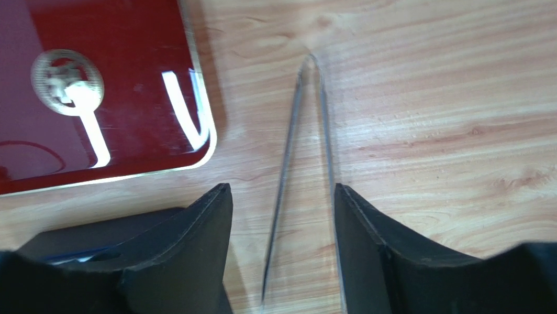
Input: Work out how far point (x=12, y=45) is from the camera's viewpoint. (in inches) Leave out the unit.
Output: 11
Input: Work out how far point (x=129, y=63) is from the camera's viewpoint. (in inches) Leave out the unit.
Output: 11
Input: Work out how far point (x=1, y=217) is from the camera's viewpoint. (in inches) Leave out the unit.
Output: 13
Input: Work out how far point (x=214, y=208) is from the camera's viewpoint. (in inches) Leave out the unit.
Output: 4
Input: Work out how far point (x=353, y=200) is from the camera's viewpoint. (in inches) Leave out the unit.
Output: 5
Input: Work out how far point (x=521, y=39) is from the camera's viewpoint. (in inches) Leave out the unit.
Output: 10
